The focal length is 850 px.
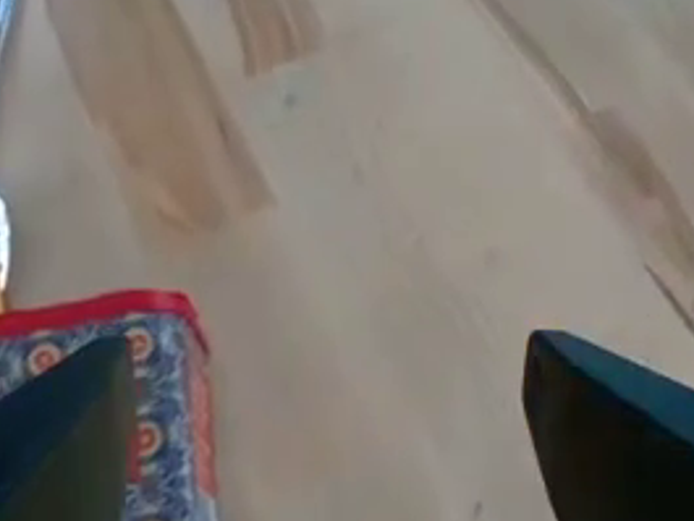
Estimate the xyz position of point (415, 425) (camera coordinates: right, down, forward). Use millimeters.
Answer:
(18, 45, 237)

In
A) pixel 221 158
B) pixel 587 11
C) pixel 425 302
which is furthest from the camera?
pixel 587 11

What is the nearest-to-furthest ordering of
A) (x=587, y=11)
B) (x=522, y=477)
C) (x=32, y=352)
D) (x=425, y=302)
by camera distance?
(x=32, y=352) < (x=522, y=477) < (x=425, y=302) < (x=587, y=11)

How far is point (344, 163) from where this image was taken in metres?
0.27

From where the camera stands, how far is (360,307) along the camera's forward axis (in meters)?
0.25

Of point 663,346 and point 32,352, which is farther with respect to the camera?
point 663,346

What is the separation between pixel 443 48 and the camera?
29.2cm

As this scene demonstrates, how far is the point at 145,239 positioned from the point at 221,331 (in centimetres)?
3.9

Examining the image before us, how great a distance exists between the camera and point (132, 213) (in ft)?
0.87

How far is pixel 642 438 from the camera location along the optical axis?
3.49 inches

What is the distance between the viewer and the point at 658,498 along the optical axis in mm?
87

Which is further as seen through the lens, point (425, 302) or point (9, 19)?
point (9, 19)

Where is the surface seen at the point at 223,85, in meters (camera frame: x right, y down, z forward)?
(-0.042, -0.060, 0.286)

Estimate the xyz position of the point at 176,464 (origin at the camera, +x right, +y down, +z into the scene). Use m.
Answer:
(-0.038, 0.045, 0.189)

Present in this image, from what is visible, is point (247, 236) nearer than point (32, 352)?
No

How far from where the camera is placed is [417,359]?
24.5cm

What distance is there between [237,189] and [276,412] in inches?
2.87

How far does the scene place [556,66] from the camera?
11.34 inches

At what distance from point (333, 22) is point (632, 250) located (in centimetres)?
12.5

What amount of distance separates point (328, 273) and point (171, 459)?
0.280 feet

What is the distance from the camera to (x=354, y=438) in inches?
9.29

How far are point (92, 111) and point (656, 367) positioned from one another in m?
0.19

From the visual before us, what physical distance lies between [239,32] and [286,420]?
0.14 m
